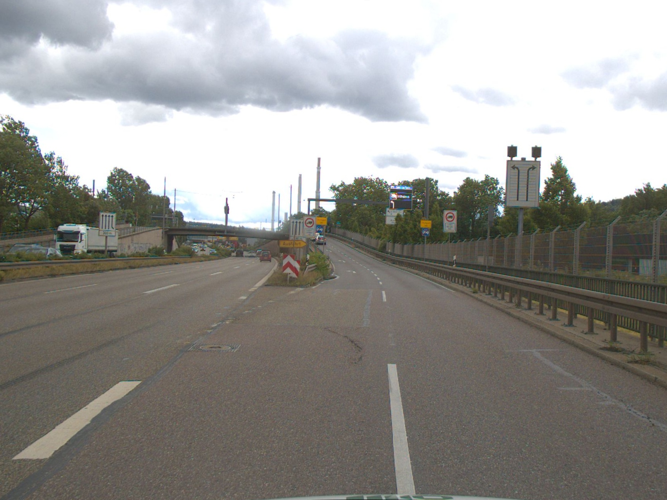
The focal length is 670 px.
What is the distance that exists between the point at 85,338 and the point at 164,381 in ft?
14.5

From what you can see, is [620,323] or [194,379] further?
[620,323]

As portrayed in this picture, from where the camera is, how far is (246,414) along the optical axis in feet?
21.0

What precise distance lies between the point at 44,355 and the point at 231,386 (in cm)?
370

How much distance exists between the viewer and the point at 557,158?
89.7 feet

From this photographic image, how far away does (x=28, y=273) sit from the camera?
104ft

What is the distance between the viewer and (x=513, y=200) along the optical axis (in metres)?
25.1

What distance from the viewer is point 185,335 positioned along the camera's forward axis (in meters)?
12.3

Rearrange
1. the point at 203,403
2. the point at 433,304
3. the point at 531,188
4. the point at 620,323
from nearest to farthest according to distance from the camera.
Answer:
the point at 203,403
the point at 620,323
the point at 433,304
the point at 531,188

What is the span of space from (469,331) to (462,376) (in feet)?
16.4

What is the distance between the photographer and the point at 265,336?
11993mm

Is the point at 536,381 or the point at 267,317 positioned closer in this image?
the point at 536,381

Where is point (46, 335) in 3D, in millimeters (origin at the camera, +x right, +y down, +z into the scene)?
(-5074, 1433, 12147)

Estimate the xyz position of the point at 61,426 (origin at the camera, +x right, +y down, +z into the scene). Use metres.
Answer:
(-2.27, 1.41, 5.75)

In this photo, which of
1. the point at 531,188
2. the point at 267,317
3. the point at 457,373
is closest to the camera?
the point at 457,373

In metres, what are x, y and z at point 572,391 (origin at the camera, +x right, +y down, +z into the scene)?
(2.68, 1.52, 7.45)

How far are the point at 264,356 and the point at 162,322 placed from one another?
17.1ft

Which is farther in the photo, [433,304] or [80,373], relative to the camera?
[433,304]

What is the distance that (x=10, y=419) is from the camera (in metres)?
6.09

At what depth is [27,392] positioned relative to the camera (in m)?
7.24

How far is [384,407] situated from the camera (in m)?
6.62

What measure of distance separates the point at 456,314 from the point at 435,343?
5.81 m

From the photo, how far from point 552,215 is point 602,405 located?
2047cm
